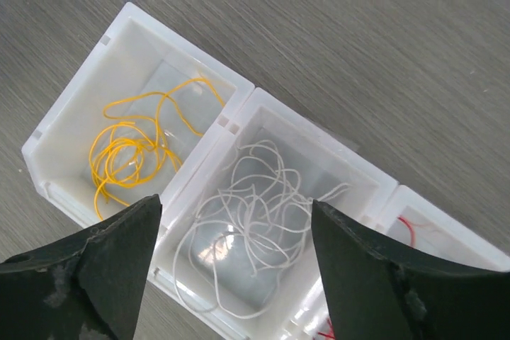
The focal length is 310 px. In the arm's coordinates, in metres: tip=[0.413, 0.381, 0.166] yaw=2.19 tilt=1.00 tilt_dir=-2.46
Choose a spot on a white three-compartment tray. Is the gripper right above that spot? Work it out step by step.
White three-compartment tray: at (144, 59)
Where the gripper would land: (249, 206)
Gap right in the image ≈ -0.098 m
Gap up in the image ≈ 0.133 m
Image right, in the arm's axes = (cos(yaw), sin(yaw)) = (cos(2.19), sin(2.19)) = (-0.580, 0.814)
Image up, in the arm's axes = (-sin(yaw), cos(yaw)) = (-0.814, -0.580)
Move = gap right × image right + gap up × image up = -0.098 × (-0.580, 0.814) + 0.133 × (-0.814, -0.580) = (-0.051, -0.157) m
Goal = tip + move = (0.413, 0.381) + (-0.051, -0.157) = (0.362, 0.224) m
Length of the move = √((-0.051)² + (-0.157)²) = 0.165 m
Lined up (within 0.02 m)? 0.165 ≥ 0.02, so no
